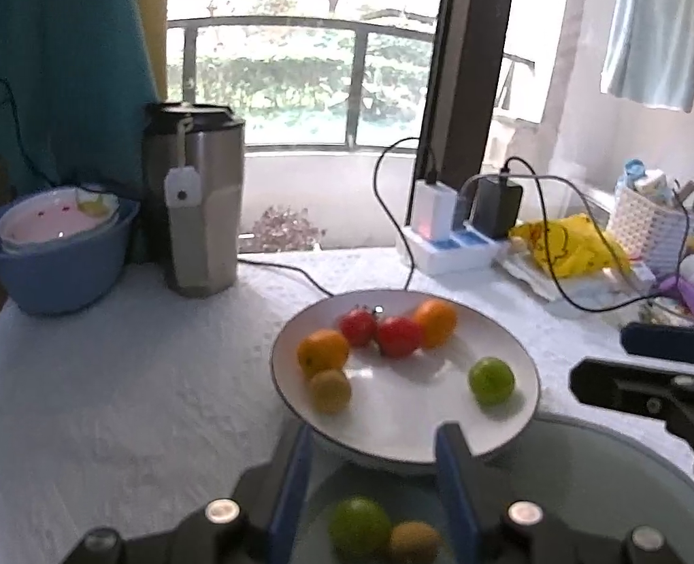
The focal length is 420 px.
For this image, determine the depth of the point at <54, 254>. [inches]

roughly 10.1 inches

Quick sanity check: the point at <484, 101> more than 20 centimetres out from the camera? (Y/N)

Y

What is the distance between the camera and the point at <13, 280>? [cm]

roughly 25.4 centimetres

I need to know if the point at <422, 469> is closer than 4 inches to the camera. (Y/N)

N

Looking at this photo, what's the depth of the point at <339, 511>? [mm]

roughly 172 millimetres

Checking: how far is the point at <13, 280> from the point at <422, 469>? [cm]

roughly 32.6 centimetres

